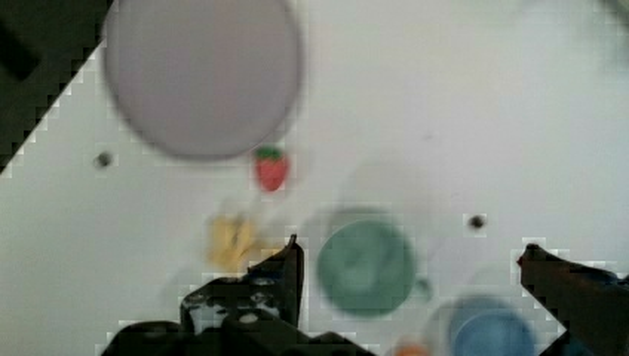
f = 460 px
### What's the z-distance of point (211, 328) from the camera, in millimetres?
106 millimetres

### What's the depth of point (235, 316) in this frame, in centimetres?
10 centimetres

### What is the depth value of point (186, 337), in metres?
0.10 metres

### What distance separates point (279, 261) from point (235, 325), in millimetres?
40 millimetres

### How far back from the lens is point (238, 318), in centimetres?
10 centimetres

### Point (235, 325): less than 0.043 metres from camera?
nope

